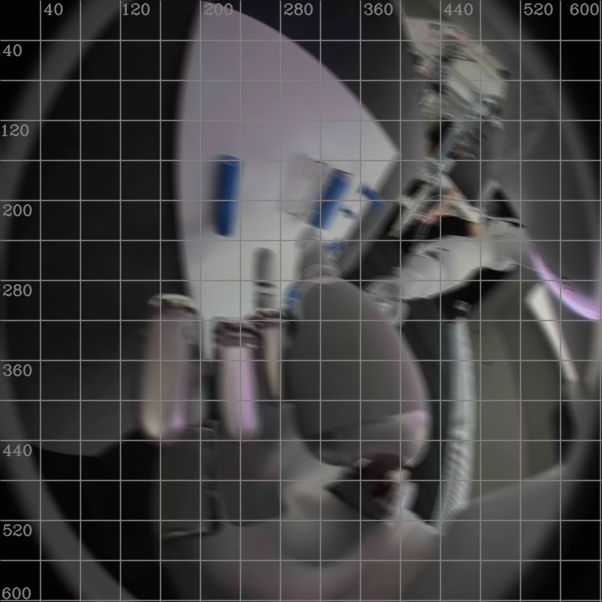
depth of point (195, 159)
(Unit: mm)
80
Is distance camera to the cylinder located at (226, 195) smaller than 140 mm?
Yes.
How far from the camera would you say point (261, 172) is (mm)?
124
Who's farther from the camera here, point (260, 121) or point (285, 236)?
point (285, 236)
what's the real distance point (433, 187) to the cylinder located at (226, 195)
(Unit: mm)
1751
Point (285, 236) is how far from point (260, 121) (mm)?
131
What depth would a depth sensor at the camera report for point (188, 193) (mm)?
92
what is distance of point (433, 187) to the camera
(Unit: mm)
1071
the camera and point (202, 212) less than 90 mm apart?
No.
